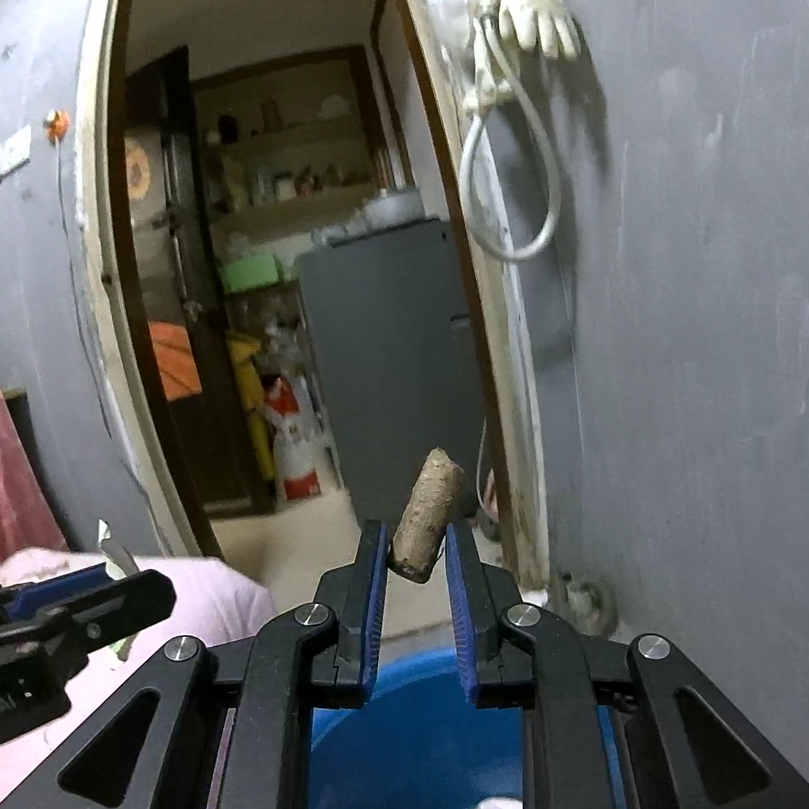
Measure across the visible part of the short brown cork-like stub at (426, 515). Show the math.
True span ≈ 1.3 cm
Edges: (405, 508), (447, 522)
Span in the image = √((447 − 405)² + (522 − 508)²) = 44 px
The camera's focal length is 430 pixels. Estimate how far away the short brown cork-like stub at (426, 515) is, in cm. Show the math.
Distance = focal length × true span / span in the image = 430 × 1.3 / 44 = 12.7 cm
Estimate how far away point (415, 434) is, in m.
1.15
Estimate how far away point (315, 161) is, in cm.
171.1
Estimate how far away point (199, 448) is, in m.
1.49
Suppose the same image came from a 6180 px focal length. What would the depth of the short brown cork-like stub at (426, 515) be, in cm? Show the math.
Distance = focal length × true span / span in the image = 6180 × 1.3 / 44 = 182.6 cm
